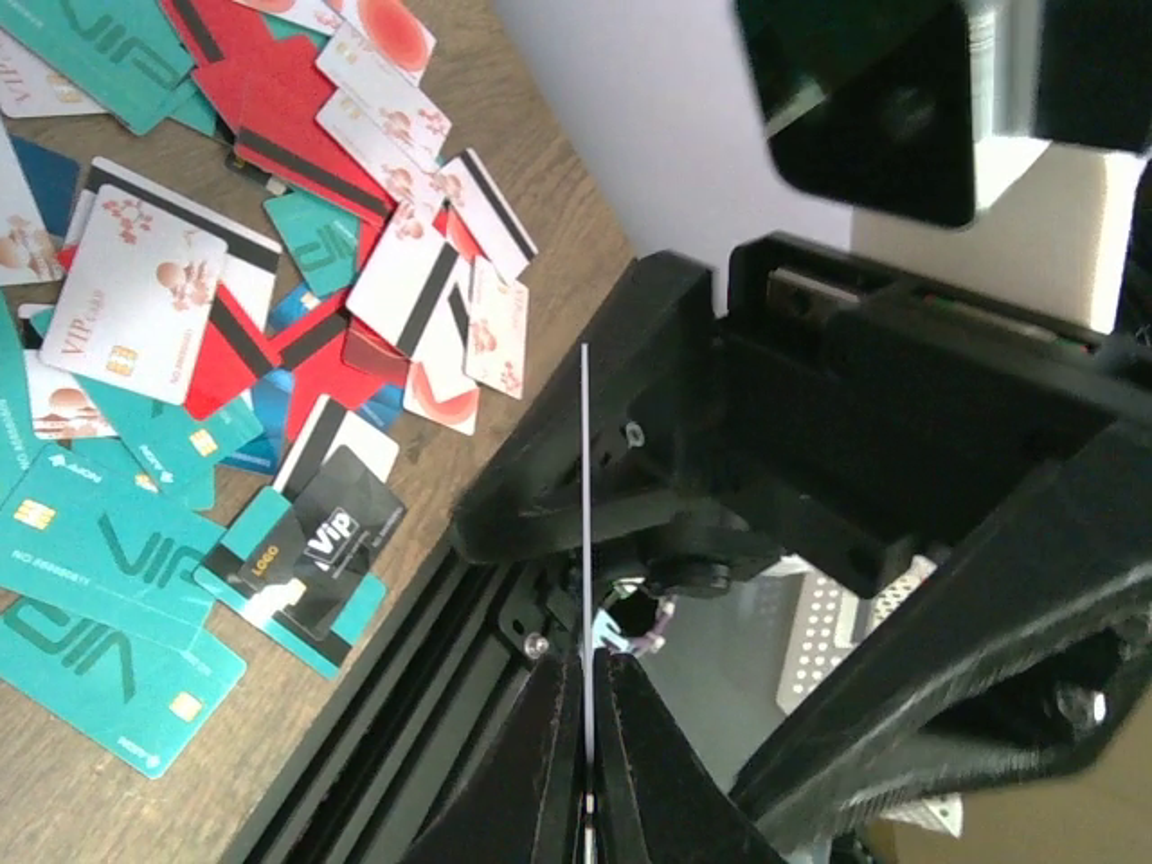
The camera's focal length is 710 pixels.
Question: Imagine sliding the teal card at (x=134, y=693) to where the black card at (x=321, y=549) is: how far left/right, up/down and forward/back does it go, by the camera's axes? (in centimetres) Positive means right and down and forward.
Answer: [4.9, -4.7, 7.0]

Question: Quick check: is the black card at (x=321, y=549) less than 12 centimetres wide? (yes/no)
Answer: yes

